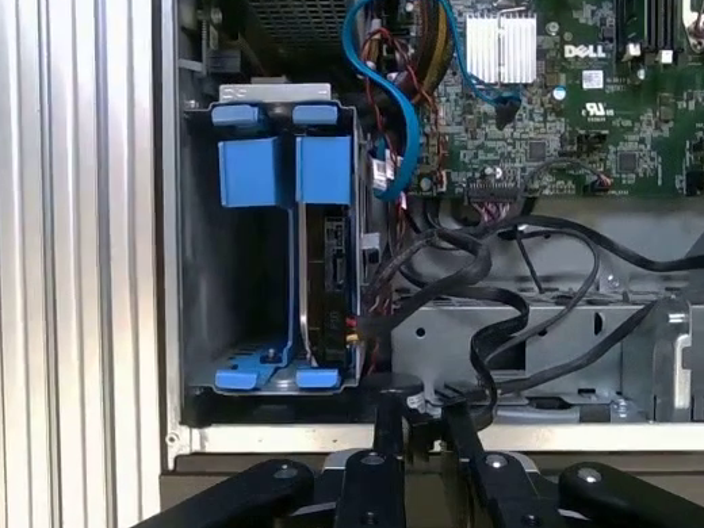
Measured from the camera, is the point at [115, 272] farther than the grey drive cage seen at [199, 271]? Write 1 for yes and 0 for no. 1
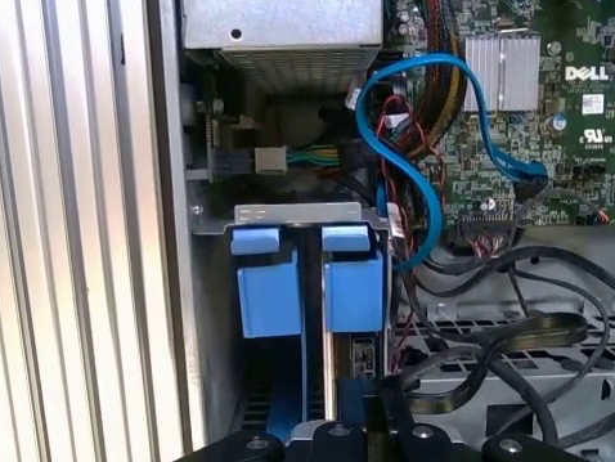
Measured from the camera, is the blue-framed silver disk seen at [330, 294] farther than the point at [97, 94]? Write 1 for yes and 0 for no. 0
